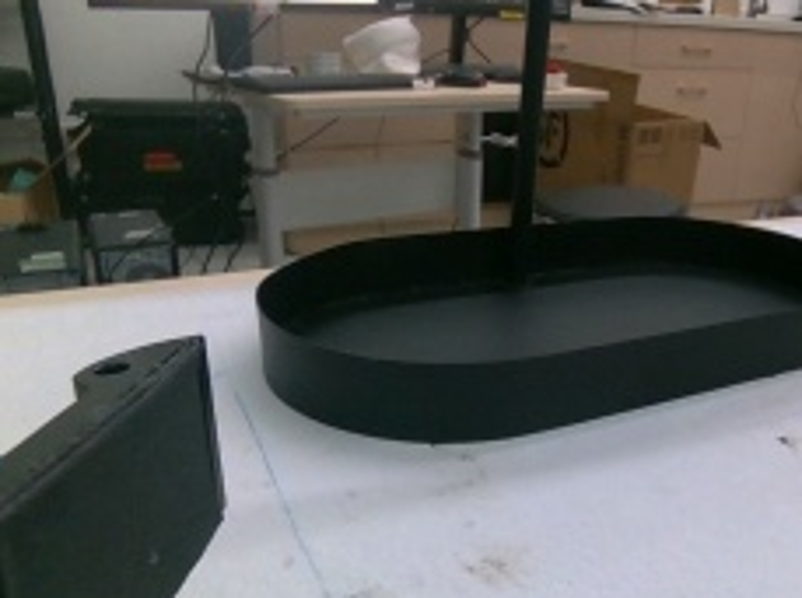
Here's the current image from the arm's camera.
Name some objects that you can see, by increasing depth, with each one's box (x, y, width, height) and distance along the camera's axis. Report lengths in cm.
black computer tower: [88, 210, 91, 73]; 153.0 cm
white desk: [242, 84, 364, 182]; 184.0 cm
cardboard box: [536, 63, 182, 143]; 232.2 cm
black computer tower: [70, 98, 182, 147]; 256.4 cm

